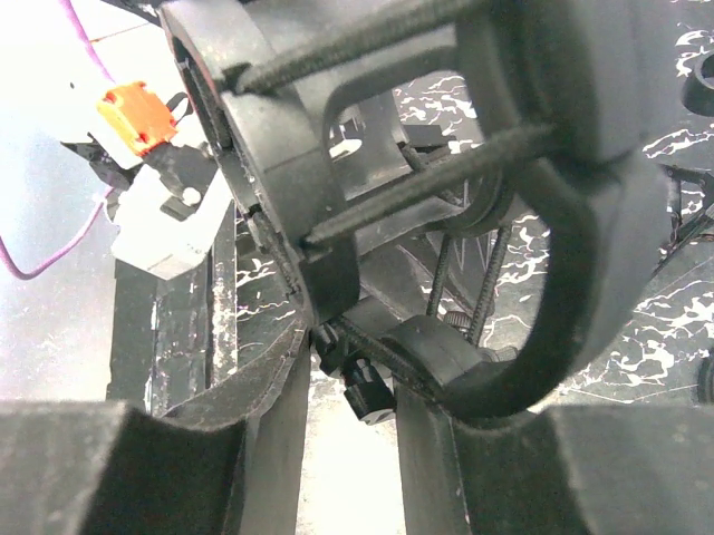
Point (296, 124) or point (328, 459): which one is nearer the camera? Tell me briefly.
It looks like point (296, 124) is nearer.
Point (261, 154) or point (11, 200): which one is nearer the camera? Tell me briefly.
It looks like point (261, 154) is nearer.
Point (46, 395) or point (191, 164): which one is nearer the camera? Tell me briefly.
It looks like point (191, 164) is nearer.
Need depth of point (58, 69) from the camera. Tell me briefly.
356 millimeters or so.
How far does point (46, 395) sit from point (328, 459)? Tell me briefly.
344 millimeters
